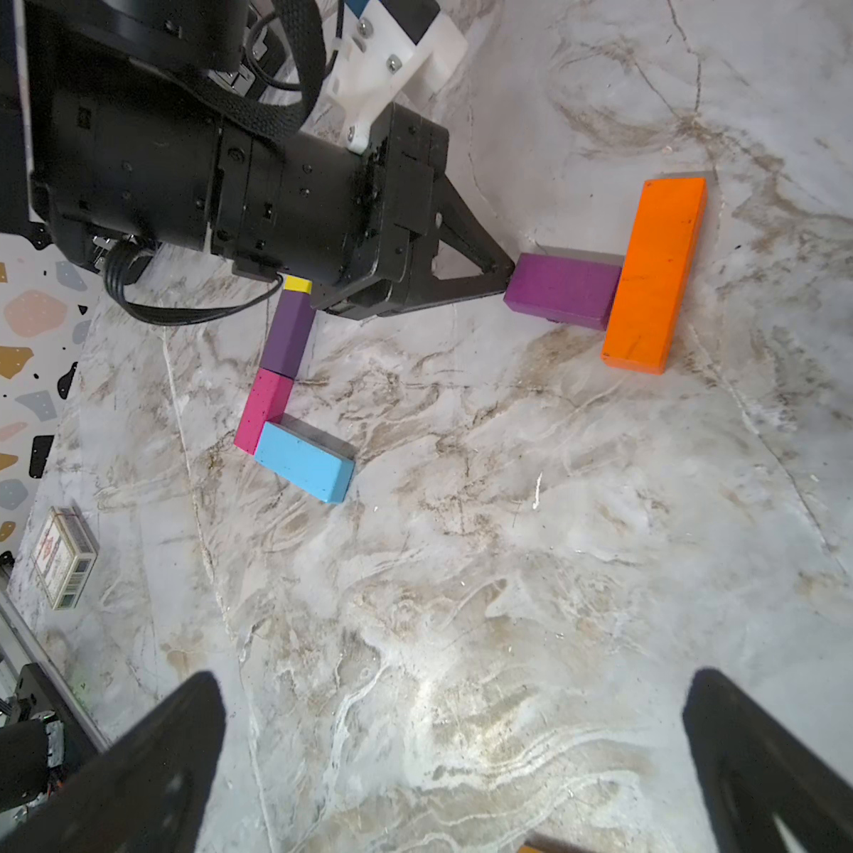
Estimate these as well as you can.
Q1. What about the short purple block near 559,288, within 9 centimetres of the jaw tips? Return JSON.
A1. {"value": false}

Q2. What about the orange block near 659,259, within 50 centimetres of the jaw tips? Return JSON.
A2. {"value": true}

